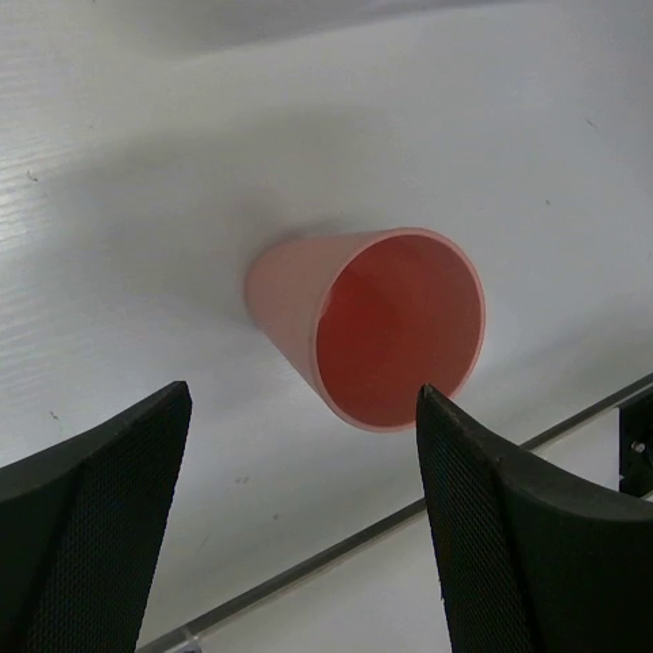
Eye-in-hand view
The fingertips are 17.7 cm off the table.
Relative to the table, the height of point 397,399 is 11.2 cm.
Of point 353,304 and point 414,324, point 353,304 is lower.
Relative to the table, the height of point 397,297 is 7.4 cm.
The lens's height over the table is 30.7 cm.
